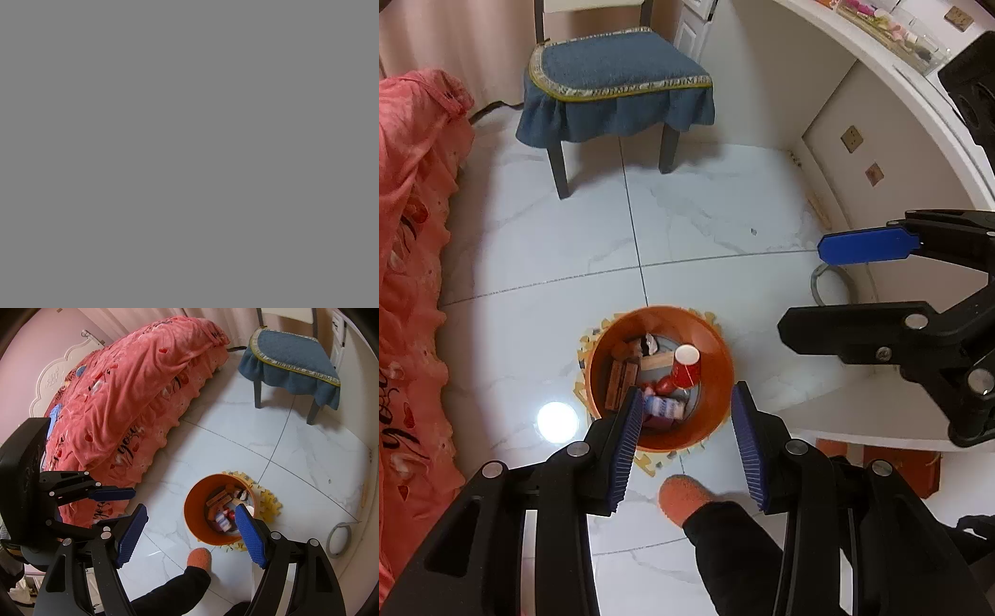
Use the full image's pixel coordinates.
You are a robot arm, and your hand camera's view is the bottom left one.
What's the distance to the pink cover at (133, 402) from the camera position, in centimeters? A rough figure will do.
57 centimeters
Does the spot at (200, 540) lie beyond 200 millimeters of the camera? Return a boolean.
true
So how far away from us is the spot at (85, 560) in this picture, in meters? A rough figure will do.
0.06 meters
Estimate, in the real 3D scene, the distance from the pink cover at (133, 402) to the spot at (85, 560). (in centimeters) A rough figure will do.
64 centimeters
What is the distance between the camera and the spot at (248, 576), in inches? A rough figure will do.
22 inches
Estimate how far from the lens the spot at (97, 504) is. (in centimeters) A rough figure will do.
68 centimeters
